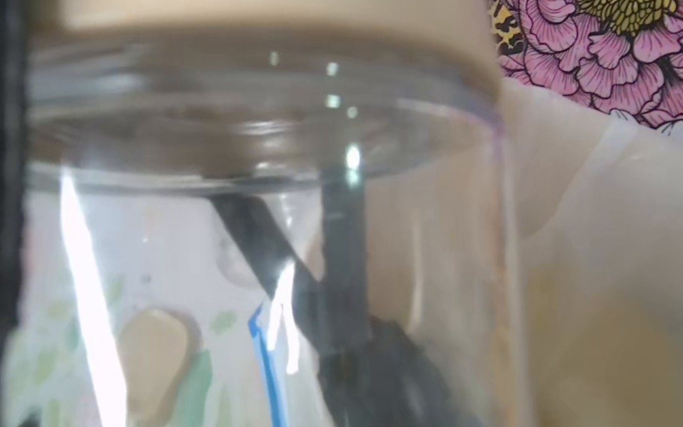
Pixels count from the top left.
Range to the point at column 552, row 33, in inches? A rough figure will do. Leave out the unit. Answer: 20
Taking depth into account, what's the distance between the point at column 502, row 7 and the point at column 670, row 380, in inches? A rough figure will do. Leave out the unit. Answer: 15
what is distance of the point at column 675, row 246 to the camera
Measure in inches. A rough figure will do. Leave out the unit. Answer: 12
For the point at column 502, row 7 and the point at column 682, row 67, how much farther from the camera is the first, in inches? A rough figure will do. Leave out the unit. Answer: 4
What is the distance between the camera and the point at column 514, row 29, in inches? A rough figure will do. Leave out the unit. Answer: 21
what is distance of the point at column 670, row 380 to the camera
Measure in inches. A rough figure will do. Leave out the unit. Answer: 13
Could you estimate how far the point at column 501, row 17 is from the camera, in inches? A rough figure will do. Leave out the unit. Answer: 21
